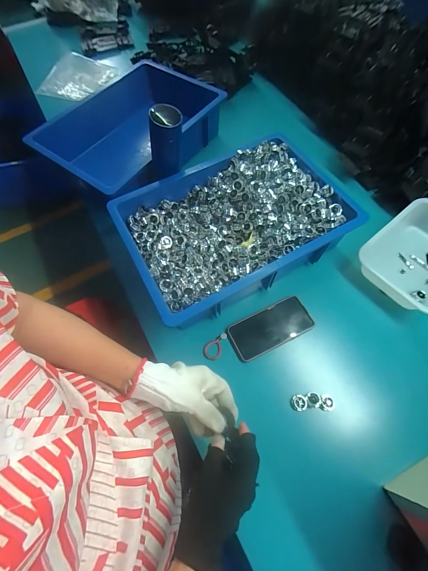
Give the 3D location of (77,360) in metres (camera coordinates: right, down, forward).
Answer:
(-0.173, 0.095, 0.331)

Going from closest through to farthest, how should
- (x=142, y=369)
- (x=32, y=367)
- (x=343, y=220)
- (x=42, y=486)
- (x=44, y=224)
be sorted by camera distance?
(x=42, y=486), (x=32, y=367), (x=142, y=369), (x=343, y=220), (x=44, y=224)

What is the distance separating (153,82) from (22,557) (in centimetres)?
113.3

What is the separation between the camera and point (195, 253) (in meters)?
0.52

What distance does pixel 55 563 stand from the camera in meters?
0.18

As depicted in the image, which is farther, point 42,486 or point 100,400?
point 100,400

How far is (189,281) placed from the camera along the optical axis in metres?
0.50

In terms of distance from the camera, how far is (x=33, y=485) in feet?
0.57

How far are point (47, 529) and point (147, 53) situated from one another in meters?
1.49

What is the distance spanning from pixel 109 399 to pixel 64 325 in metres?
0.12

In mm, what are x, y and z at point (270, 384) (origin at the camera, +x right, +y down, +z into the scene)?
(114, 198, 523)

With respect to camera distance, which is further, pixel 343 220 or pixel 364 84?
pixel 364 84

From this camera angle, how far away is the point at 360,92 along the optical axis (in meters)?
0.76

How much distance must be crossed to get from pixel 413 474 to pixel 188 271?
0.52 metres

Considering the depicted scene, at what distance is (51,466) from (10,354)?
0.289ft

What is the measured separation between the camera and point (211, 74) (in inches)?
36.12

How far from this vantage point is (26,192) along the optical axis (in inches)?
66.06

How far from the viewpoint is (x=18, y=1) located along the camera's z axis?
1.44 m

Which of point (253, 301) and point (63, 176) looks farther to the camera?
point (63, 176)

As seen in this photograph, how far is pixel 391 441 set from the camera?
460 mm

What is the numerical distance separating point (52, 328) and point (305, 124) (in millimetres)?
943

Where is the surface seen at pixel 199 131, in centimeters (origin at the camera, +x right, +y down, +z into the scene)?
(-4.3, -45.2, 76.5)

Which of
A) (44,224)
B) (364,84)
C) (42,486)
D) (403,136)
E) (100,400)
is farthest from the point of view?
(44,224)
